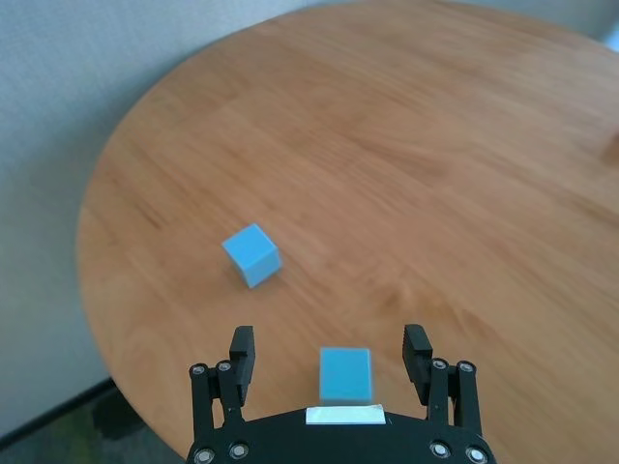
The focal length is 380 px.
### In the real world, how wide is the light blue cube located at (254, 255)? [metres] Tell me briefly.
Best guess: 0.031 metres.

